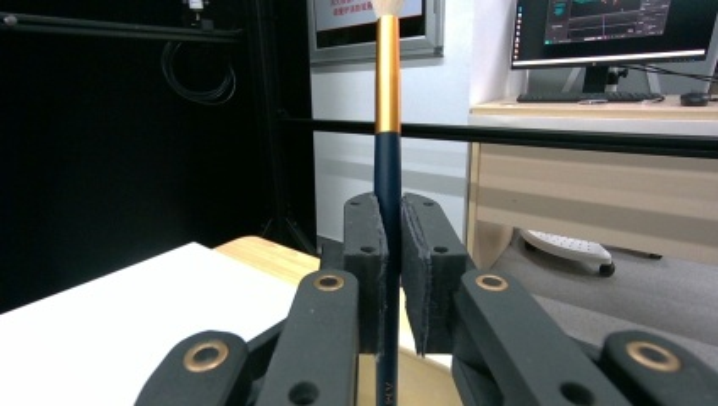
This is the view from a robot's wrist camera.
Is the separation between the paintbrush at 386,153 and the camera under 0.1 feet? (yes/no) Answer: No
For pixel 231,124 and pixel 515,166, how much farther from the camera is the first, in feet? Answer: 0.7 feet
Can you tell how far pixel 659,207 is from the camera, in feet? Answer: 3.4 feet
